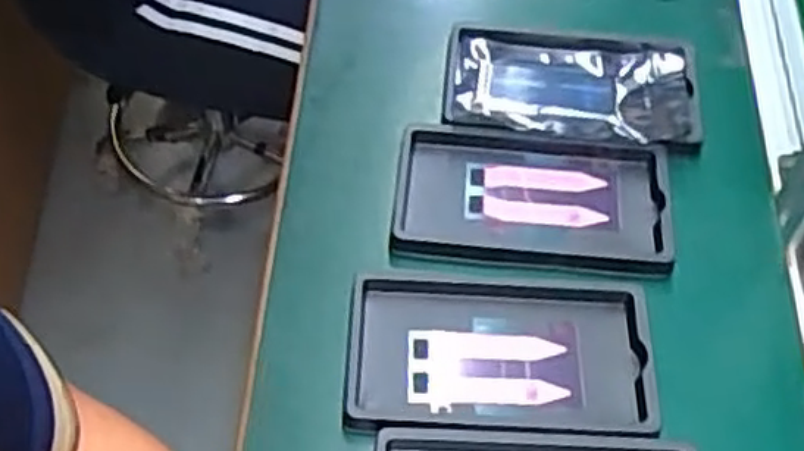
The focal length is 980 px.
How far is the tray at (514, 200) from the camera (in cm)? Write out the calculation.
Opposite edges: (395, 189), (671, 216)
Physical span ≈ 16.5 cm
Apparent span = √((671 − 395)² + (216 − 189)²) = 277 px
Distance from the camera = focal length × physical span / apparent span = 980 × 16.5 / 277 = 58.4 cm
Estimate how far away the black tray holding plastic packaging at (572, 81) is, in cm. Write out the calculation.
Opposite edges: (445, 80), (698, 100)
Physical span ≈ 16.4 cm
Apparent span = √((698 − 445)² + (100 − 80)²) = 254 px
Distance from the camera = focal length × physical span / apparent span = 980 × 16.4 / 254 = 63.3 cm
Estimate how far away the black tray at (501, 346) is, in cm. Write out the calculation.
Opposite edges: (348, 354), (652, 358)
Physical span ≈ 16.4 cm
Apparent span = √((652 − 348)² + (358 − 354)²) = 304 px
Distance from the camera = focal length × physical span / apparent span = 980 × 16.4 / 304 = 52.9 cm
